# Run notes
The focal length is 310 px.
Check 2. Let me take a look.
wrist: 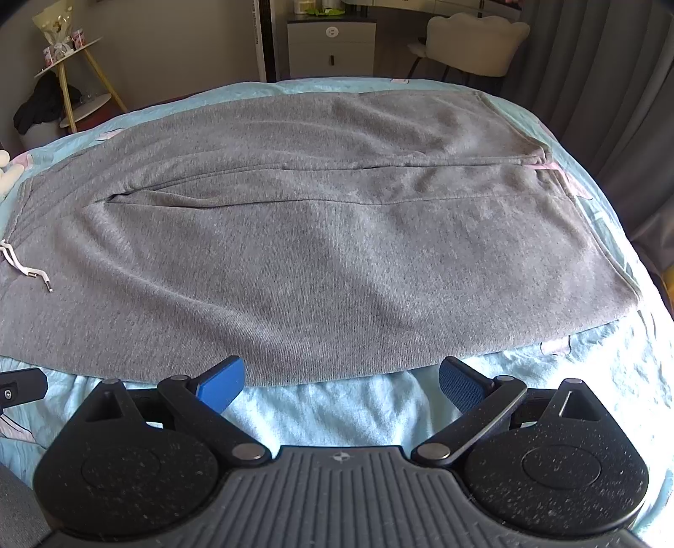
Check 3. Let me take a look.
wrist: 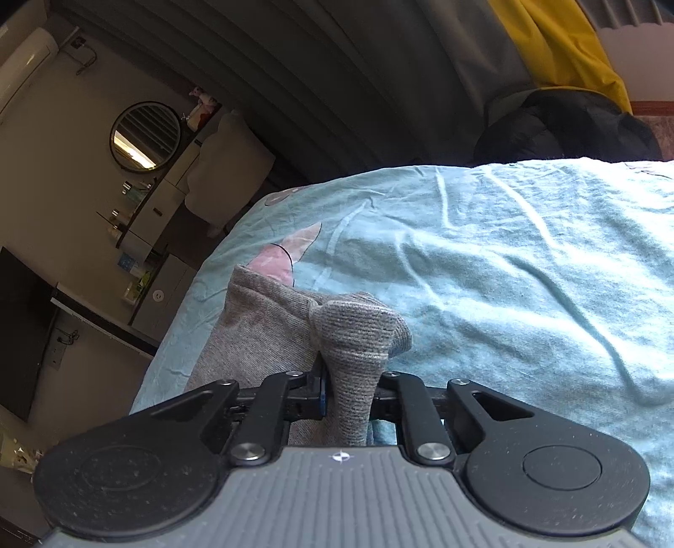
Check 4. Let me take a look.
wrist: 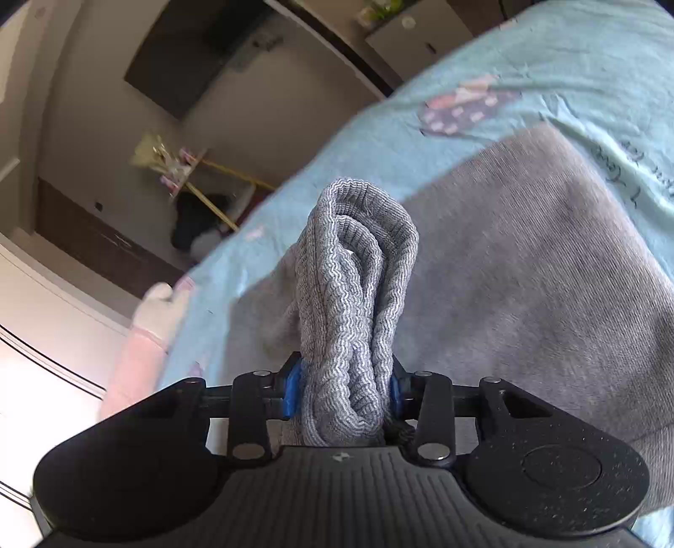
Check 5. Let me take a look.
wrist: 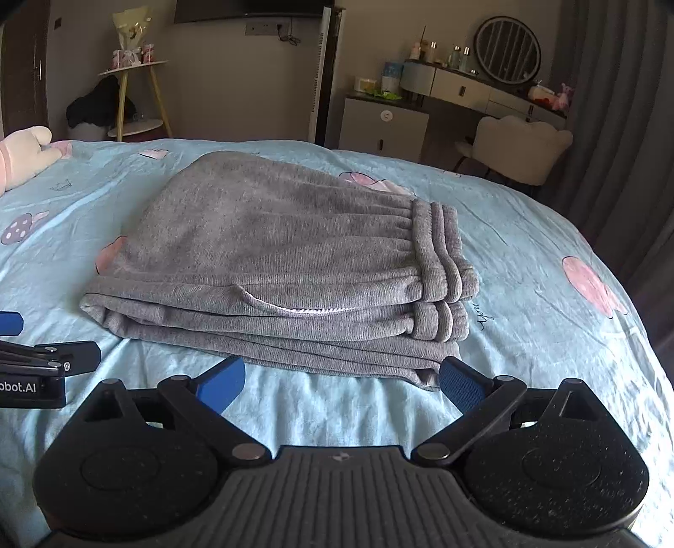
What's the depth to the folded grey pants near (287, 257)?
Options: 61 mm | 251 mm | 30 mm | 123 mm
251 mm
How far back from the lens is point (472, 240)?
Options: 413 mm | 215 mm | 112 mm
413 mm
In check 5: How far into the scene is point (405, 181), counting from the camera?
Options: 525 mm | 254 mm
525 mm
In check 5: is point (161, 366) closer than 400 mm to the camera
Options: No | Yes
Yes
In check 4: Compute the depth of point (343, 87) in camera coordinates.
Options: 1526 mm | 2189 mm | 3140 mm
1526 mm
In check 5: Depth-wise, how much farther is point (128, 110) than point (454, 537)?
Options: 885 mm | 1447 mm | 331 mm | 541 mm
1447 mm
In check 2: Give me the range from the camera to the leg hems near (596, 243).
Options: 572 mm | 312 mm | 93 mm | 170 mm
312 mm
